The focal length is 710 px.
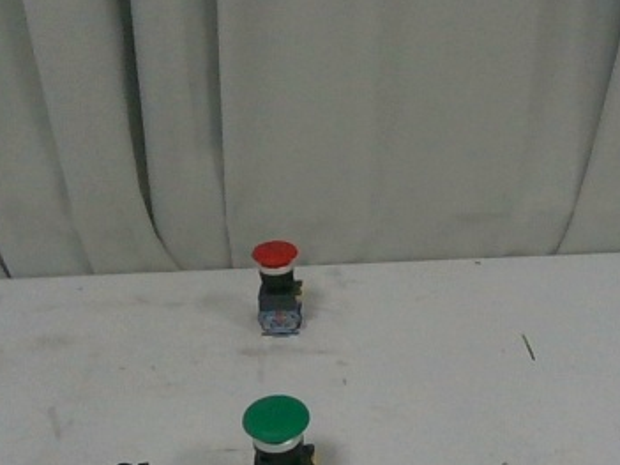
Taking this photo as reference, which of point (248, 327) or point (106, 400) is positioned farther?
point (248, 327)

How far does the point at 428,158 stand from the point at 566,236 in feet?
0.558

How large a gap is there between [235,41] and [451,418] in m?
0.342

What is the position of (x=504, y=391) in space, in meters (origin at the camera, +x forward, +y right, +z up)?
(0.515, 0.146, -0.120)

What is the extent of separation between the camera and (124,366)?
57.1 cm

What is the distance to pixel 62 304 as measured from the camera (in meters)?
0.671

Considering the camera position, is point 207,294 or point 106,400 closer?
point 106,400

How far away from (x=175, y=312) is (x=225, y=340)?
0.236 feet

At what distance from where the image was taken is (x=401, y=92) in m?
0.618

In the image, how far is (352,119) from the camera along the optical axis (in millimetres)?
629

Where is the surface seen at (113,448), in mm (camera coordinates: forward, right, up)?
(482, -137, -150)

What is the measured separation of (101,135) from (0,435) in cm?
26.4

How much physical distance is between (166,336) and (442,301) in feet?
0.814

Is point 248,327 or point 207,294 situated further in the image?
point 207,294

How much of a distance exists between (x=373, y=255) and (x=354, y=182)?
8.5 centimetres

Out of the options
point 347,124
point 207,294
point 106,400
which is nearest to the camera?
point 106,400

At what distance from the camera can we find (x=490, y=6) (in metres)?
0.581

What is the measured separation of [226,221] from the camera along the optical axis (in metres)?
0.685

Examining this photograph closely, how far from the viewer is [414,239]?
696mm

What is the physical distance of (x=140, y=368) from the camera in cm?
56.8

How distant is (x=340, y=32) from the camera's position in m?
0.594

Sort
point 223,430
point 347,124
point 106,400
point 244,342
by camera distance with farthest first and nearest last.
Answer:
point 347,124
point 244,342
point 106,400
point 223,430

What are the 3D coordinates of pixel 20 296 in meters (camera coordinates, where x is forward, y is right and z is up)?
(0.690, -0.280, -0.063)
